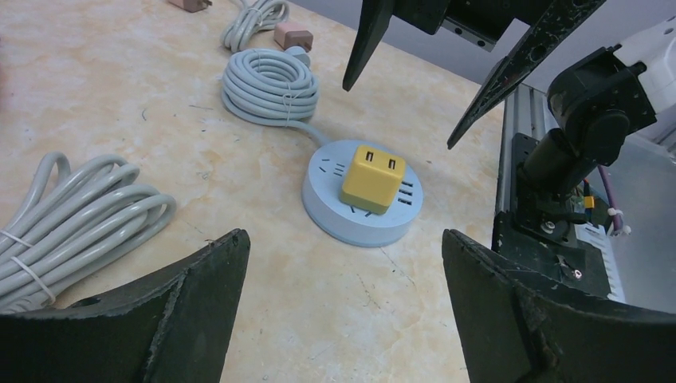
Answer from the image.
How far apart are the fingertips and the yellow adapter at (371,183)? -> About 11.7 centimetres.
